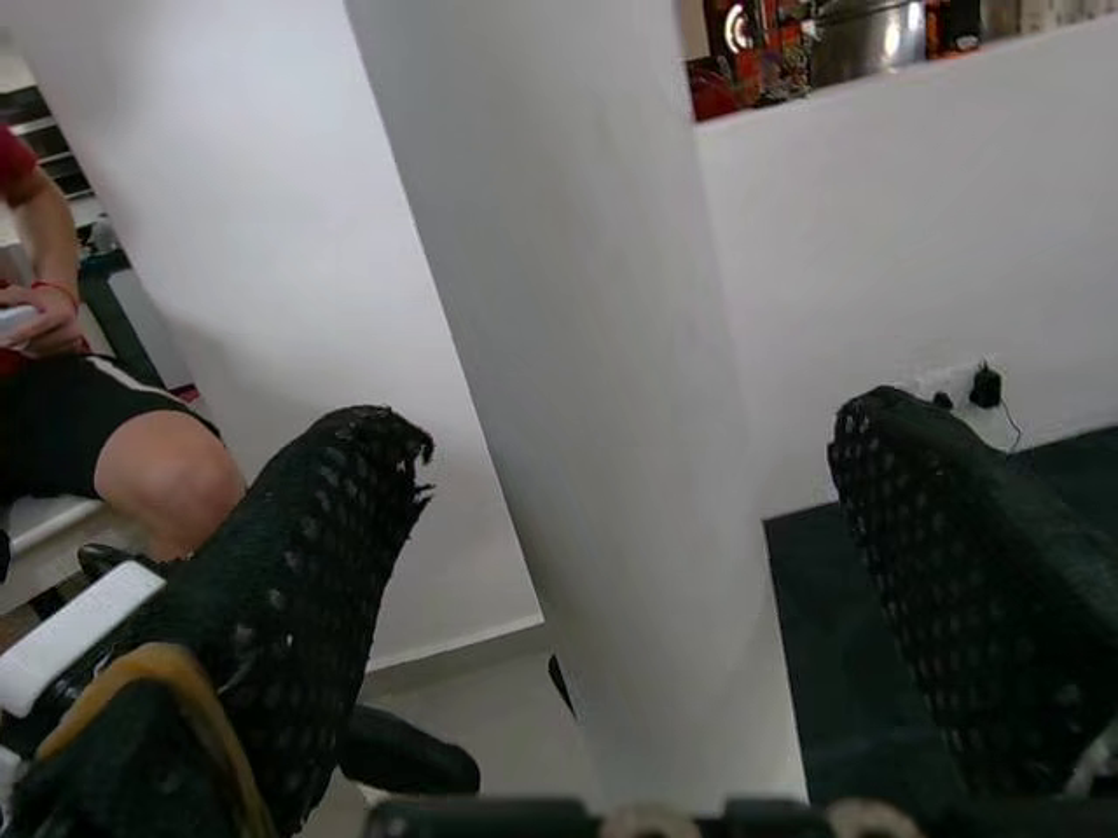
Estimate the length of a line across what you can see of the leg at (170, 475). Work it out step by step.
True size ≈ 13.7 cm
Opposite edges: (127, 514), (215, 436)
Apparent size = sqrt((215 - 127)^2 + (514 - 436)^2) = 118 px
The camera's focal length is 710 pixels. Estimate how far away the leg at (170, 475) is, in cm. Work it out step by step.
Distance from the camera = focal length * true size / apparent size = 710 * 13.7 / 118 = 82.4 cm
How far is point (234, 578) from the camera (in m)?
0.064
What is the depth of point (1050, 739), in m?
0.061
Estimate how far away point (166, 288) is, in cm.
92.5
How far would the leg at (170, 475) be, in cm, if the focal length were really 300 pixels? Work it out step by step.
Distance from the camera = focal length * true size / apparent size = 300 * 13.7 / 118 = 34.8 cm
